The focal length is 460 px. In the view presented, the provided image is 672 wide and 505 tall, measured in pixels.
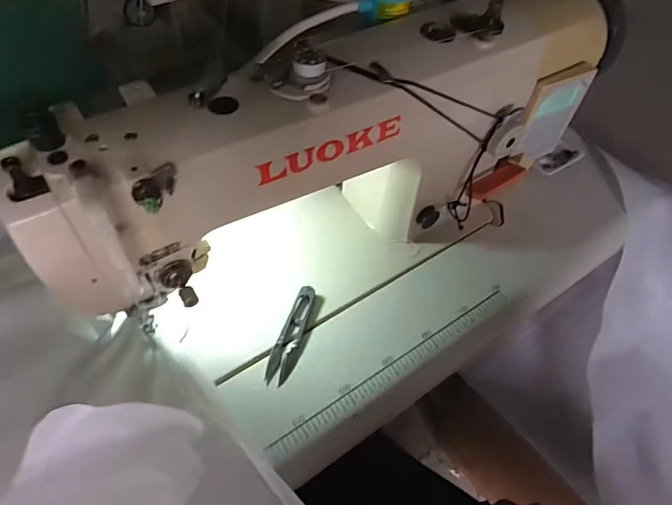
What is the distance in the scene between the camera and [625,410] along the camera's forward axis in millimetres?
638

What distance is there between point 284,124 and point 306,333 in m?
0.222

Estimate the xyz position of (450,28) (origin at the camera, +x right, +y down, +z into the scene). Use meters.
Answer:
(0.098, -0.192, 0.388)

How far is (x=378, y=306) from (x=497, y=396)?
0.403 meters

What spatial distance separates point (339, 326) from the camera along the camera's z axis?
46.4 centimetres

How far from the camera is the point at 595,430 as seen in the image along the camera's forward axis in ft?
1.962

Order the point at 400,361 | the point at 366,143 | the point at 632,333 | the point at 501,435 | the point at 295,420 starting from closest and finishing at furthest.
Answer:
the point at 366,143 → the point at 295,420 → the point at 400,361 → the point at 632,333 → the point at 501,435

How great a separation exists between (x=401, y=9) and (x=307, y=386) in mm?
358

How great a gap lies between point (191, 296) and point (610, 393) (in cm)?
60.9

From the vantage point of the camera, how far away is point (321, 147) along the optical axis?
1.108 ft

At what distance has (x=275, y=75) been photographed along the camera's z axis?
32.4cm

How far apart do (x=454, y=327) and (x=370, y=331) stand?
3.46 inches

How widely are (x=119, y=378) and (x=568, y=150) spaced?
2.089 ft

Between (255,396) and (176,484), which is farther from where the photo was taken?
(255,396)

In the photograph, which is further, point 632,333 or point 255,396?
point 632,333

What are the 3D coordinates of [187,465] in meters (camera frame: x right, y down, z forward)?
(-0.106, 0.153, 0.330)

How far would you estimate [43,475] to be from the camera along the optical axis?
224mm

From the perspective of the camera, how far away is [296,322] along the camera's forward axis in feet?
1.505

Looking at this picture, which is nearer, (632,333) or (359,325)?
(359,325)

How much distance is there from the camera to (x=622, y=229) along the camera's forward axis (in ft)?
1.892

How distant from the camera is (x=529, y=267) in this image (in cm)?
55.4

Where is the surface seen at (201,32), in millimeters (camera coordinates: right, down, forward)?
(-558, -913, 1881)

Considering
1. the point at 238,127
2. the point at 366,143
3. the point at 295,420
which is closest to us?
the point at 238,127
